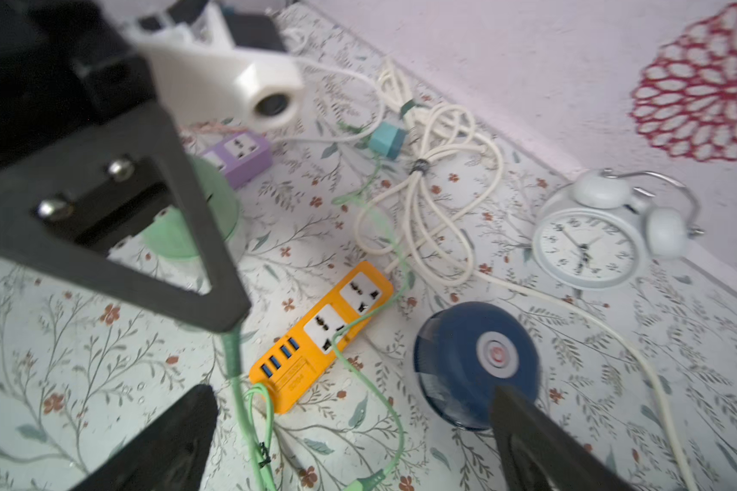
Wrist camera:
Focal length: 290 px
To swap the white twin-bell alarm clock at (x=604, y=227) and the purple power strip at (x=241, y=154), which way should someone at the camera slide the purple power strip at (x=241, y=154), right or left?
Right
If I want to set a napkin beside the white twin-bell alarm clock at (x=604, y=227) on the side facing the orange power strip at (x=295, y=361), which side of the white twin-bell alarm clock at (x=604, y=227) is that in the image, right or left?
Left
Mirror this picture across its vertical midline: is the purple power strip at (x=241, y=154) now right or left of centre?
Right
Scanning this photo from top to bottom, which of the purple power strip at (x=241, y=154) or the orange power strip at (x=295, y=361) do you reach last?
The orange power strip
